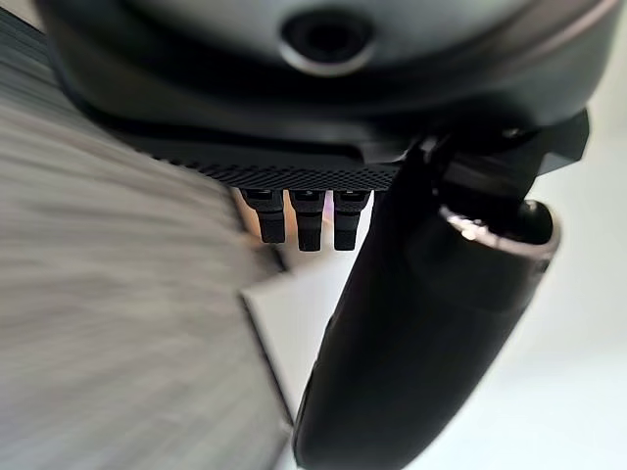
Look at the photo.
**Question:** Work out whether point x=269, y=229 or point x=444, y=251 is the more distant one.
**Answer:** Farther: point x=269, y=229

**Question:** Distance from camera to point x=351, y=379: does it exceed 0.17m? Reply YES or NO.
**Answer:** NO

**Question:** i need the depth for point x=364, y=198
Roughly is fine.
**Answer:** Somewhere near 0.12m.

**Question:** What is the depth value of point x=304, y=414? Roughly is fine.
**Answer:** That's 0.10m.

